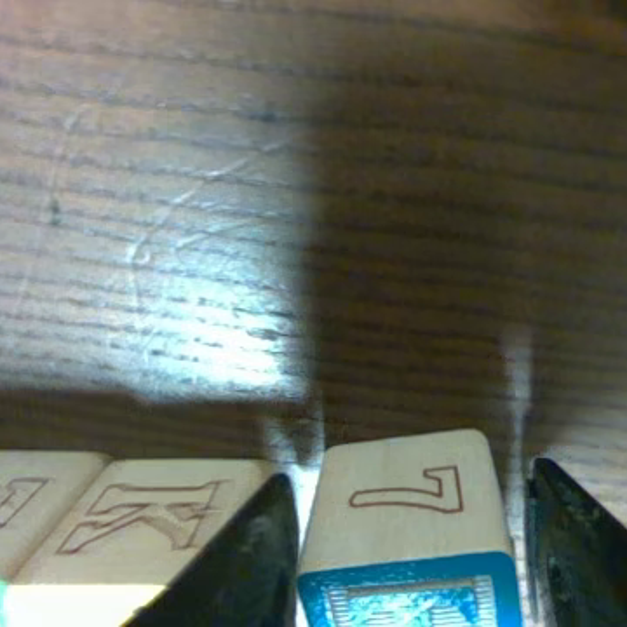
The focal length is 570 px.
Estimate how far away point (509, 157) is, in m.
0.09
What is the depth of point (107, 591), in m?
0.08
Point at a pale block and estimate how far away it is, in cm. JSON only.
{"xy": [406, 559], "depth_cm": 7.4}
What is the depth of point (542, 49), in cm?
8.2
